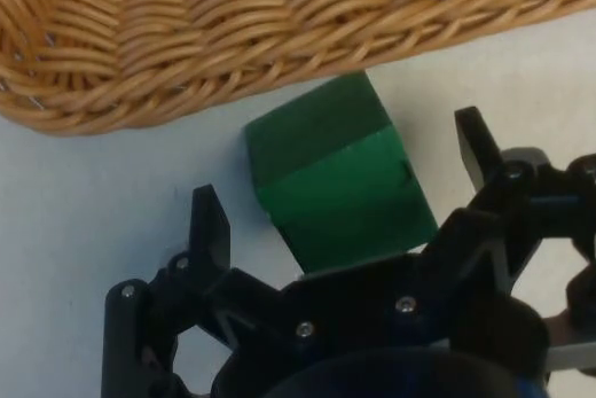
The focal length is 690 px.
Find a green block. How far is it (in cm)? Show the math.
Position in the image: (340, 188)
Edges: (266, 213), (403, 149)
Span in pixels = √((403 − 266)² + (213 − 149)²) = 151 px
Actual span ≈ 4.7 cm
Depth = focal length × actual span ÷ span in pixels = 690 × 4.7 ÷ 151 = 21.5 cm
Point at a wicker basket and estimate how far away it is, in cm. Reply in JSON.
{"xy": [157, 72], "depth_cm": 18.4}
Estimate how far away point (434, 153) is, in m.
0.276
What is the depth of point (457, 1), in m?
0.177
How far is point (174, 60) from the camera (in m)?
0.187
